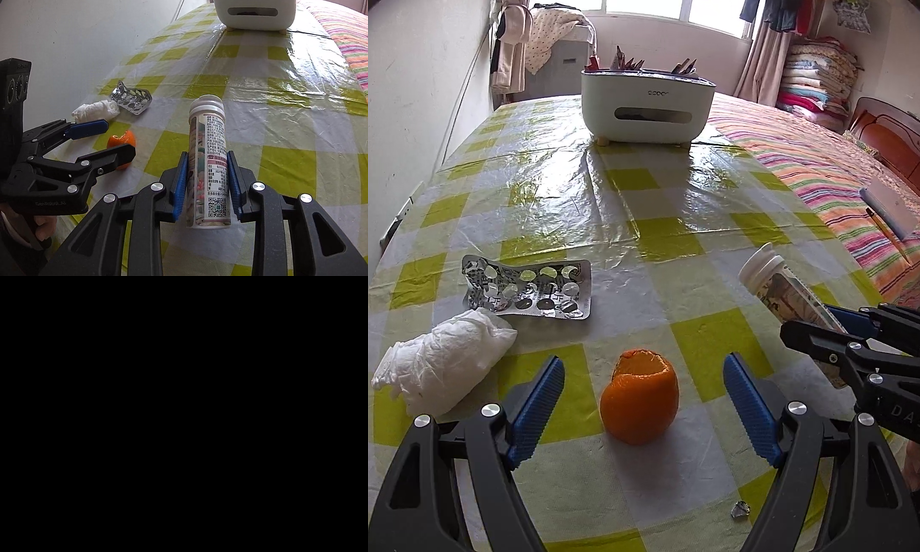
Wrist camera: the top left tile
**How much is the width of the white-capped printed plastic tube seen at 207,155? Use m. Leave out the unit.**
0.025

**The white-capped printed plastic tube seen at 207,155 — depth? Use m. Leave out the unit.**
0.101

